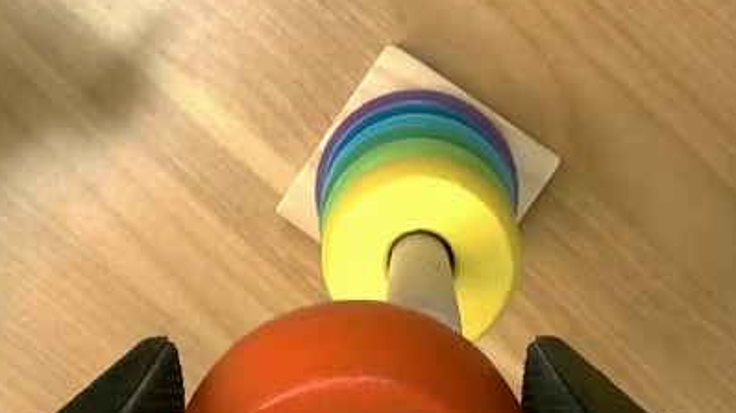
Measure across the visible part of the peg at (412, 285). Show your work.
Real size ≈ 1.5 cm
Opposite edges: (387, 289), (453, 280)
Size in pixels = √((453 − 387)² + (289 − 280)²) = 67 px
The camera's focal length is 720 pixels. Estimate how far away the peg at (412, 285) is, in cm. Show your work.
Depth = focal length × real size ÷ size in pixels = 720 × 1.5 ÷ 67 = 16.1 cm
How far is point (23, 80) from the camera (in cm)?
31.9
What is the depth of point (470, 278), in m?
0.17
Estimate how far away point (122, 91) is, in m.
0.32
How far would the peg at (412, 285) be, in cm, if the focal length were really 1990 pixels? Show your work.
Depth = focal length × real size ÷ size in pixels = 1990 × 1.5 ÷ 67 = 44.6 cm
